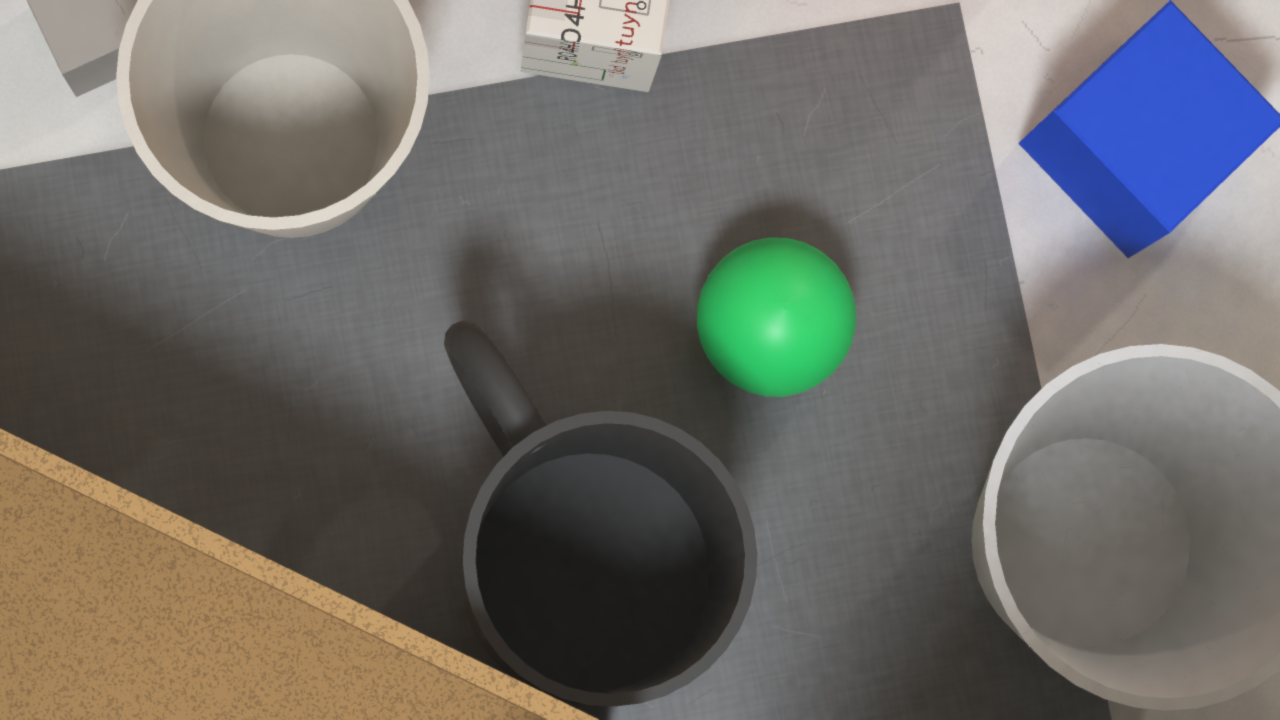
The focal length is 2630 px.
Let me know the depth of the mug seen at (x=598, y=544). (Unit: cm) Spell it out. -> Seventy-one centimetres.
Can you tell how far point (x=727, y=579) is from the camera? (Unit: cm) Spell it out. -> Sixty-seven centimetres.
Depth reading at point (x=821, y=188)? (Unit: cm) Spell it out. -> Seventy-three centimetres.
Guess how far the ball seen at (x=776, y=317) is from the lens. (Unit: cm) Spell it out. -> Sixty-nine centimetres.
